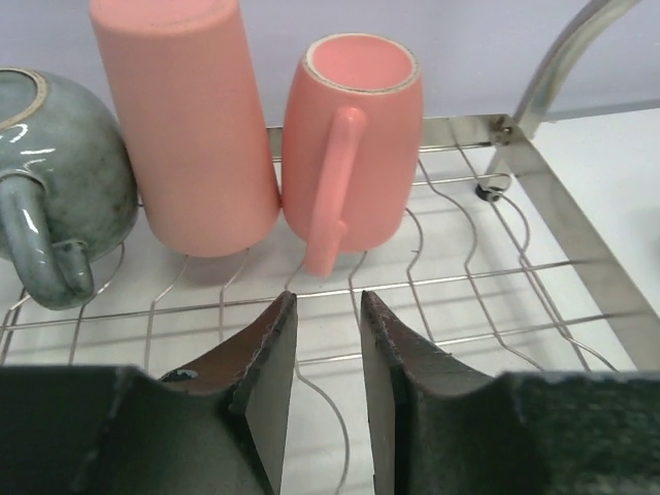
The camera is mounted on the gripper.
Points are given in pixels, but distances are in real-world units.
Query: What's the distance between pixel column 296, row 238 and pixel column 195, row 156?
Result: approx. 137 mm
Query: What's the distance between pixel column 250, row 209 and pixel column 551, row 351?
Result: approx. 220 mm
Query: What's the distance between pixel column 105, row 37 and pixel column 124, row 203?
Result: approx. 94 mm
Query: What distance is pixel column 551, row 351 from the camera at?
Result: approx. 273 mm
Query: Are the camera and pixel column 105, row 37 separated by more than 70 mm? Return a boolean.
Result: true
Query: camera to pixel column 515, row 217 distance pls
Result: approx. 348 mm
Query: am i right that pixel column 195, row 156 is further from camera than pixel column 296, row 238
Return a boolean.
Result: false
